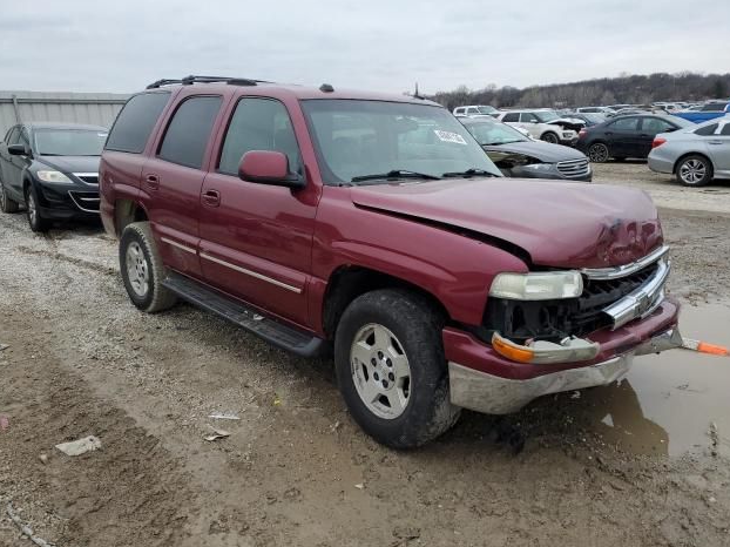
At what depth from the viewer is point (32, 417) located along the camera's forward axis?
12.0ft

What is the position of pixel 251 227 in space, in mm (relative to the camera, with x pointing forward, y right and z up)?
(3920, -728, 298)

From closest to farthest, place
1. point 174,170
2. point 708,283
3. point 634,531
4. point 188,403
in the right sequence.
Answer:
point 634,531 → point 188,403 → point 174,170 → point 708,283

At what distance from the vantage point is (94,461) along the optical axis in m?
3.19

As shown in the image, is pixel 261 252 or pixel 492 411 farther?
pixel 261 252

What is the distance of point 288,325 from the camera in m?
3.94

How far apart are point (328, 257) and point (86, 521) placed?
172 cm

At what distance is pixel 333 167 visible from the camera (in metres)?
3.63

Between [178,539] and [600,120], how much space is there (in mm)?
31580

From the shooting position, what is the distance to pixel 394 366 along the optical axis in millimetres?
3127

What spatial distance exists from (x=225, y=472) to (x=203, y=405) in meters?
0.79

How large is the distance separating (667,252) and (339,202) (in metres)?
2.01

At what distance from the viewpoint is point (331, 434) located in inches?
136

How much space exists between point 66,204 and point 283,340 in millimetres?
6898

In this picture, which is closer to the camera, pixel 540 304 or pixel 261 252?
pixel 540 304

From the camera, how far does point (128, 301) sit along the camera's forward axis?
595cm

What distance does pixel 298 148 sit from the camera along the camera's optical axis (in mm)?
3725

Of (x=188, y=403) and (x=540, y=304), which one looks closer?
(x=540, y=304)

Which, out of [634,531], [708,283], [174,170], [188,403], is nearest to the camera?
[634,531]

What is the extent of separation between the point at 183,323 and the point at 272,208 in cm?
203

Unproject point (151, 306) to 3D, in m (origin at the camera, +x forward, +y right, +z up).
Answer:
(5.41, -1.89, -0.30)

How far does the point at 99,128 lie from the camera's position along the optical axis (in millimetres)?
11058

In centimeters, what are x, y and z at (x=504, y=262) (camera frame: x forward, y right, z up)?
(265, 61, 5)
